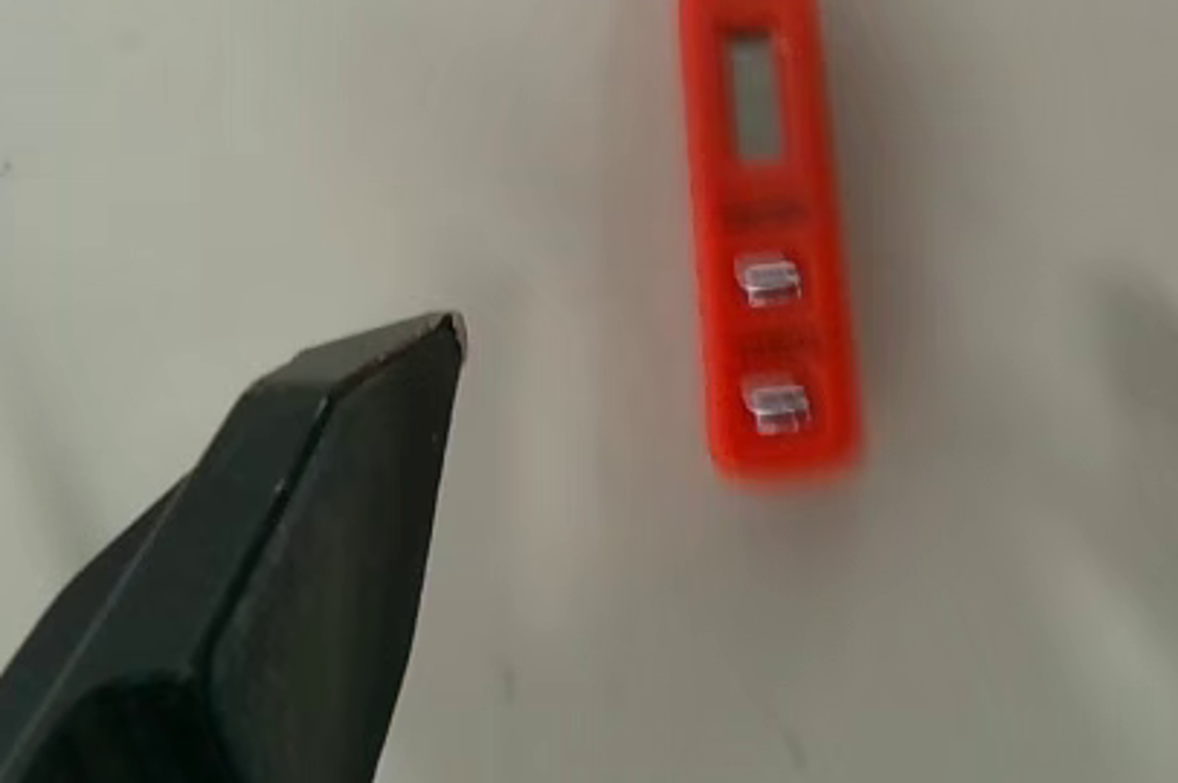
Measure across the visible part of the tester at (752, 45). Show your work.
Actual span: about 1.7 cm
Opposite edges: (682, 52), (818, 39)
Apparent span = sqrt((818 - 682)^2 + (52 - 39)^2) = 137 px
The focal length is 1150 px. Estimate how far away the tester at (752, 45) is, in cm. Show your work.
Depth = focal length * actual span / apparent span = 1150 * 1.7 / 137 = 14.3 cm
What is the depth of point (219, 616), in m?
0.061
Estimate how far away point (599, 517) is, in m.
0.142
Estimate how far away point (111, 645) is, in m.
0.060
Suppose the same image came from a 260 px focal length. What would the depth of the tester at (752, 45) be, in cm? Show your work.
Depth = focal length * actual span / apparent span = 260 * 1.7 / 137 = 3.2 cm
